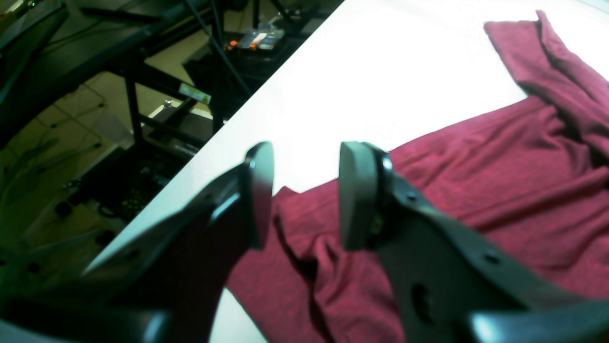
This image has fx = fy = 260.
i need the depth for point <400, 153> 0.271 m
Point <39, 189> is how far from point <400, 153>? 2.059 m
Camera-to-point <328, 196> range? 0.257 m
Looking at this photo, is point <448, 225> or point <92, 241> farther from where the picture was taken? point <92, 241>
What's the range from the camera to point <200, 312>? 0.074 m
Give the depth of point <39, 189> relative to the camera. 1.474 m
